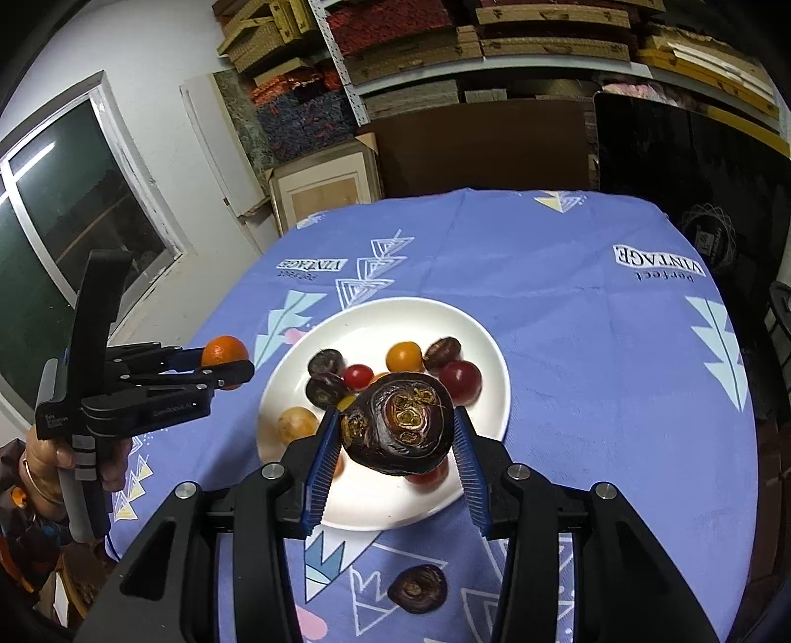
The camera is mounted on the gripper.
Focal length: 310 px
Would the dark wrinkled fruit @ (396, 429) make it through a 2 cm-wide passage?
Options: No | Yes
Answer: No
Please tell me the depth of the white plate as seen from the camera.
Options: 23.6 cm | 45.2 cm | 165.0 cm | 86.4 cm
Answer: 23.6 cm
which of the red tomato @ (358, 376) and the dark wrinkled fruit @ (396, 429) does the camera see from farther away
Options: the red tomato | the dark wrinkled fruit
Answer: the red tomato
